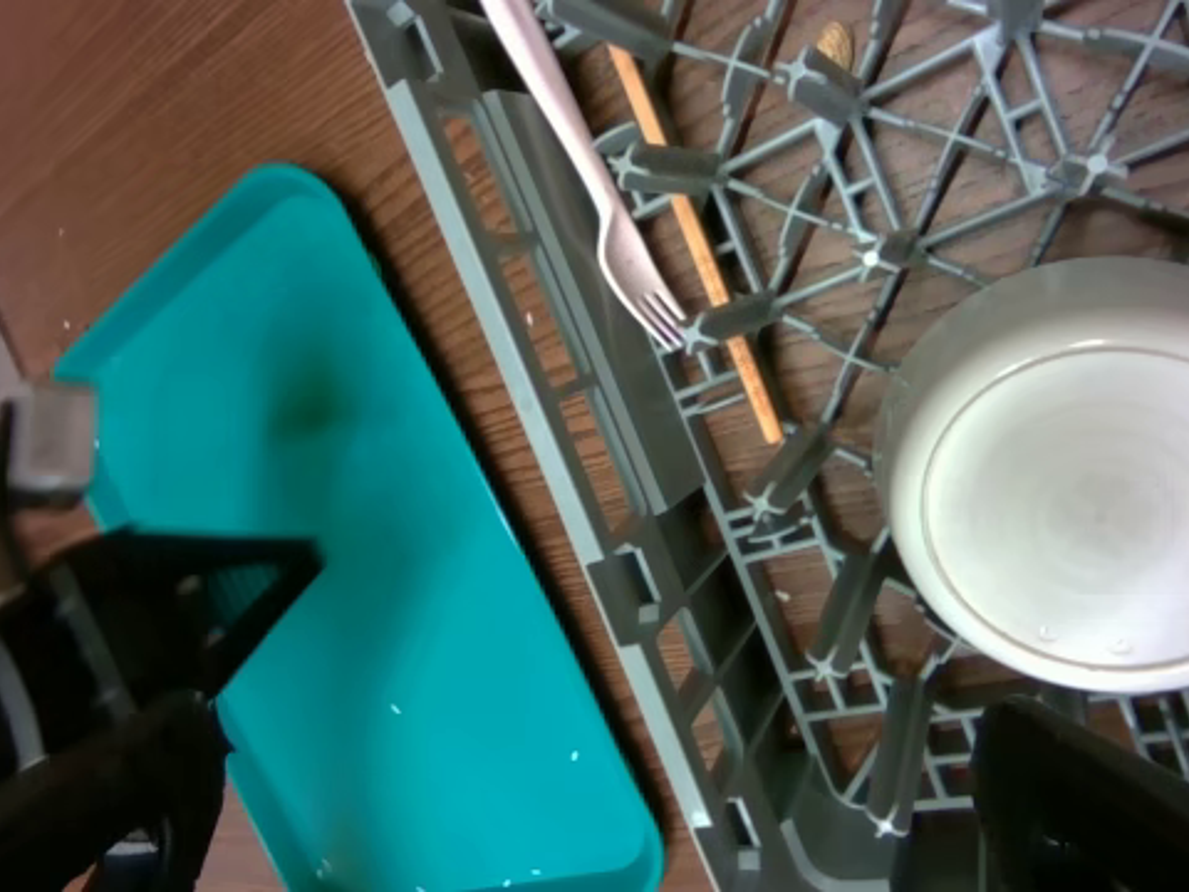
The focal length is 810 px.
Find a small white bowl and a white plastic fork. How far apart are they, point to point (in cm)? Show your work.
Small white bowl: at (1118, 467), depth ≈ 18.7 cm
White plastic fork: at (630, 268), depth ≈ 30.4 cm
Offset across the image ≈ 13.1 cm
Depth offset = 30.4 - 18.7 = 11.7 cm
Distance = √(offset across the image² + depth offset²) = √(13.1² + 11.7²) = 17.6 cm
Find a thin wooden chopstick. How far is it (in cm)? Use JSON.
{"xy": [645, 112], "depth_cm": 28.2}
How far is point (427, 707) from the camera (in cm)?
44.6
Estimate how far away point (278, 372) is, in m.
0.435
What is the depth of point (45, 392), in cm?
28.1
